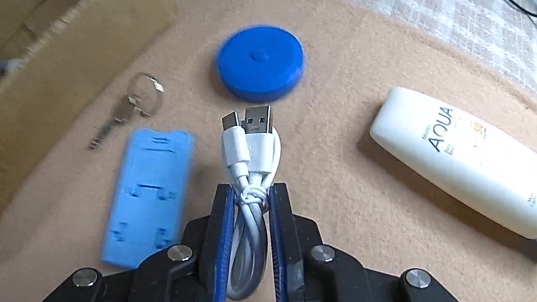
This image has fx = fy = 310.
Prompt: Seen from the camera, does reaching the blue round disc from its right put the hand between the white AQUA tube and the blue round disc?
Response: yes

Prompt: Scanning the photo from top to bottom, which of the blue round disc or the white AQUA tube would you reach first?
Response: the blue round disc

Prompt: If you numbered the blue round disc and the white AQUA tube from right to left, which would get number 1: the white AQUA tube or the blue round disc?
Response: the white AQUA tube

